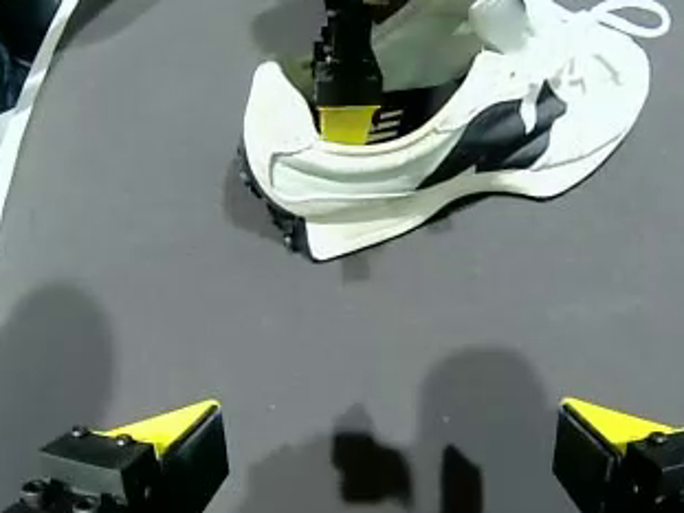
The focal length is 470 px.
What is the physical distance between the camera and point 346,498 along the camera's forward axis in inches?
9.22

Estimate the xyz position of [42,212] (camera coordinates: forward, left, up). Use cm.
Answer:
(33.9, 25.7, 3.5)

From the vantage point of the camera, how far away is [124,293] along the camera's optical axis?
29.9 centimetres

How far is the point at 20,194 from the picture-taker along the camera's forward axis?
0.352 metres

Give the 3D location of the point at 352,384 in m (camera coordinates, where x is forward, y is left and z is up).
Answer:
(0.259, -0.005, -0.073)

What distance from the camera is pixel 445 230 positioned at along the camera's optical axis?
11.36 inches

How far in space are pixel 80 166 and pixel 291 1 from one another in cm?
24.5

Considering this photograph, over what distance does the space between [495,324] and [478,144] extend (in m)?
0.105

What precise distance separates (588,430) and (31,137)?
1.612ft

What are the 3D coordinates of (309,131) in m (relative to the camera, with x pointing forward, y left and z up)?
(0.217, 0.016, 0.059)

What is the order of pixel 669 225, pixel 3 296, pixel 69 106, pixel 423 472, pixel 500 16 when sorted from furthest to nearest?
pixel 69 106 → pixel 3 296 → pixel 669 225 → pixel 423 472 → pixel 500 16

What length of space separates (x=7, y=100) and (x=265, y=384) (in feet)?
4.090

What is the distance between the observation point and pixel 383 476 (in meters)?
0.237

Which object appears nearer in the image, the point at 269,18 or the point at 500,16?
the point at 500,16

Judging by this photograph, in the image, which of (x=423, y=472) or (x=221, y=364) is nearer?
(x=423, y=472)

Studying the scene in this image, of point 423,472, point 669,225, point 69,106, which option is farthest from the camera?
point 69,106

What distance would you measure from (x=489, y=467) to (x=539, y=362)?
0.068m

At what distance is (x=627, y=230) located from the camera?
0.891 ft

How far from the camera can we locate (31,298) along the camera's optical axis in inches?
12.15

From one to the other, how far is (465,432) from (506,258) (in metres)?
0.109

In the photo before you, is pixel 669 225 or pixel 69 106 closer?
pixel 669 225

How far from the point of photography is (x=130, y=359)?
28.0cm

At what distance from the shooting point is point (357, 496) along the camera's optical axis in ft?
0.767
